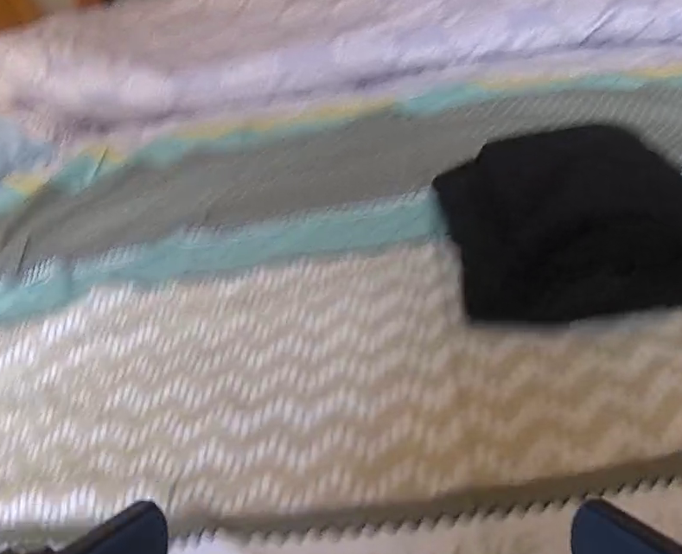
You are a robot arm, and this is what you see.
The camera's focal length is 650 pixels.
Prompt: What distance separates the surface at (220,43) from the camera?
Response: 1.145 m.

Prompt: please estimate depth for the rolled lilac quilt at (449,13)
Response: 1.010 m.

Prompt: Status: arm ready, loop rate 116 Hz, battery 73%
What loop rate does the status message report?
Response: 116 Hz

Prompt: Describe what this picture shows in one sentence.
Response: A folded black cloth lies on a striped, zigzag-patterned cover in cream, grey and teal, with a pale lilac bundle of fabric behind it and two dark gripper tips at the bottom edge.

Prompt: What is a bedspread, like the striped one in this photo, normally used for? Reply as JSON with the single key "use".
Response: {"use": "covering a bed"}

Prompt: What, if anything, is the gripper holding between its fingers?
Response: Nothing

